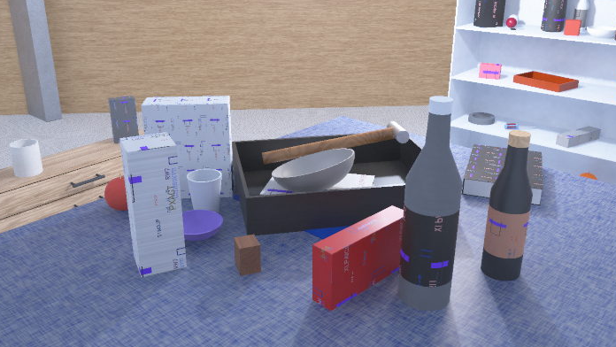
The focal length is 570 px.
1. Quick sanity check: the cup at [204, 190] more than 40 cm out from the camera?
yes
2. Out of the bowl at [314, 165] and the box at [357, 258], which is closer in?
the box
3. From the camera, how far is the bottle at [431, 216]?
roughly 76.6 cm
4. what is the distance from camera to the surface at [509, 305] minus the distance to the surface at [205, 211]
roughly -21.8 cm
